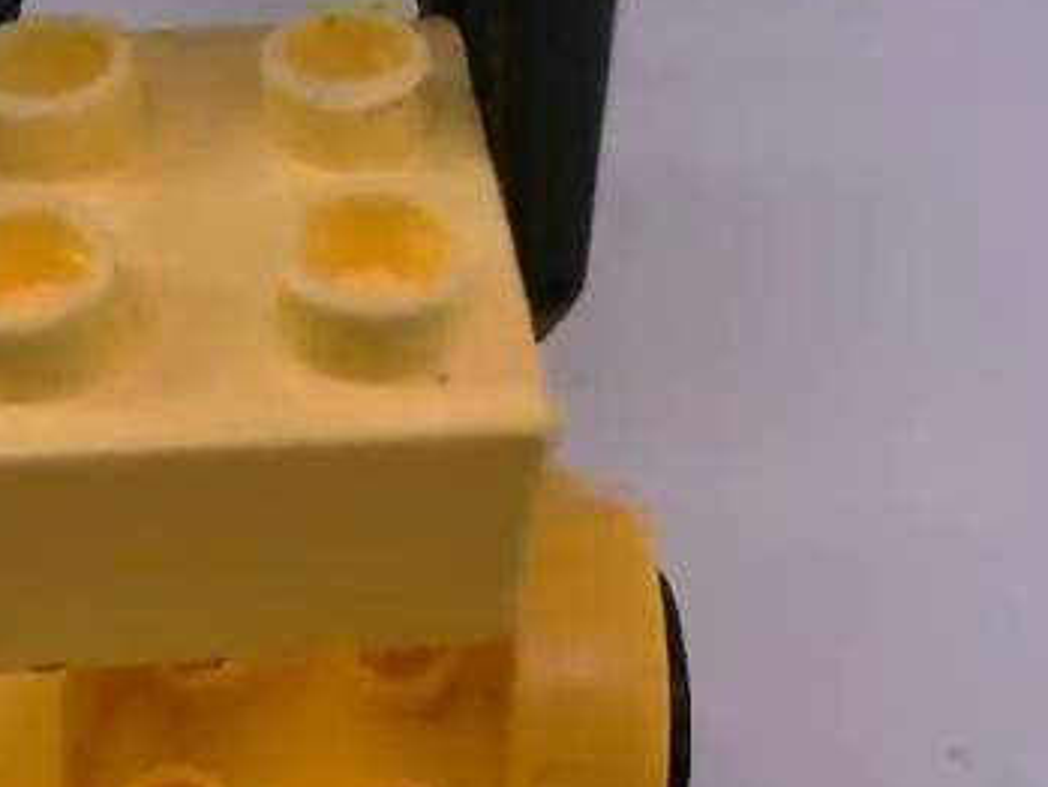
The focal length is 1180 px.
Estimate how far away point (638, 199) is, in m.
0.170
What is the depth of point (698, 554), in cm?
13.0
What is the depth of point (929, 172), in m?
0.174
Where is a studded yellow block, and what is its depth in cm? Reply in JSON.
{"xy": [205, 398], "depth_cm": 5.5}
